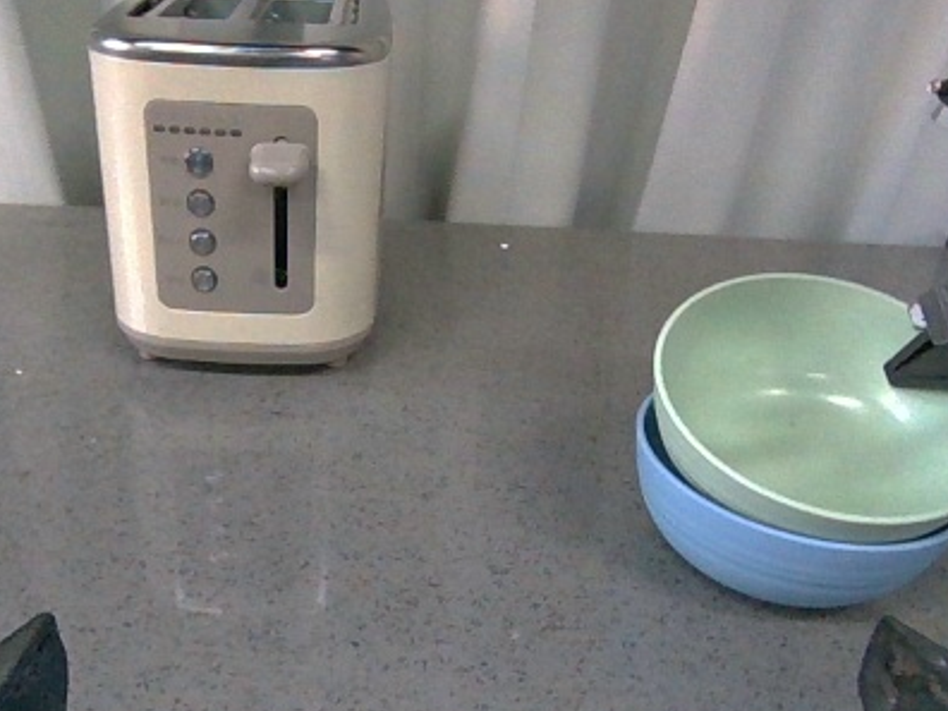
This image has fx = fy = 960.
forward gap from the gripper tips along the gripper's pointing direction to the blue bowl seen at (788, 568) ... 0.208 m
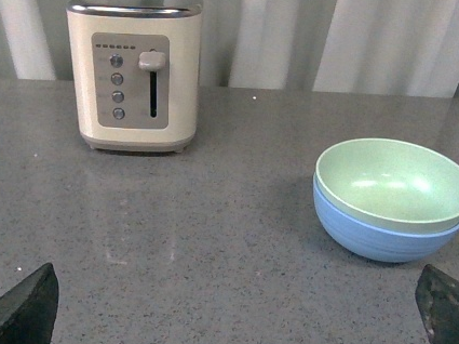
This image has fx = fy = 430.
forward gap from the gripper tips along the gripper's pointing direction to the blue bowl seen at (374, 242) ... 0.210 m
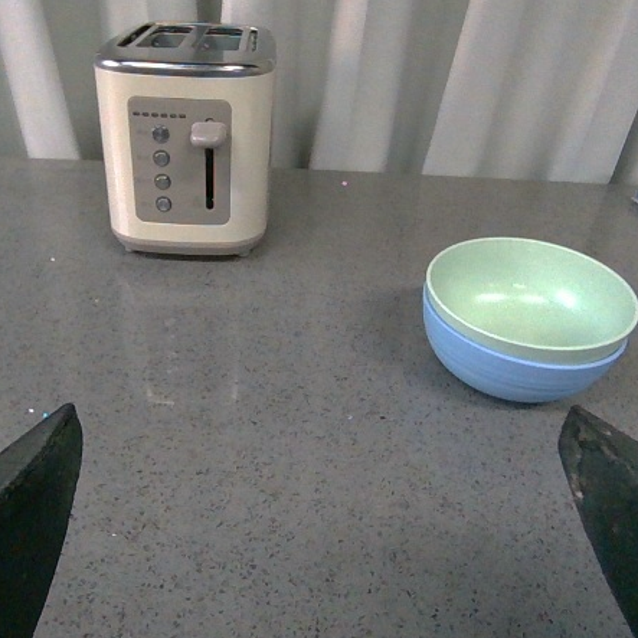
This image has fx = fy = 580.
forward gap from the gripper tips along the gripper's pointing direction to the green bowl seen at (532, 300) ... 0.312 m
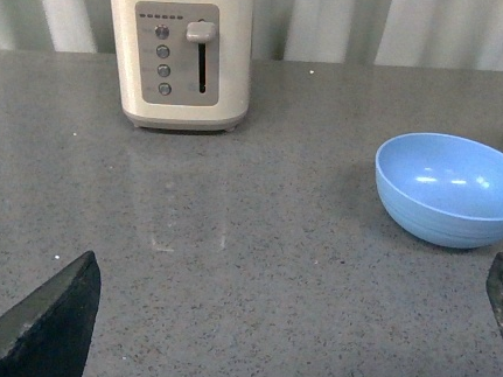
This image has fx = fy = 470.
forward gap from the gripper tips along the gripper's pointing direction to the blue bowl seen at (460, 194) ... 0.293 m
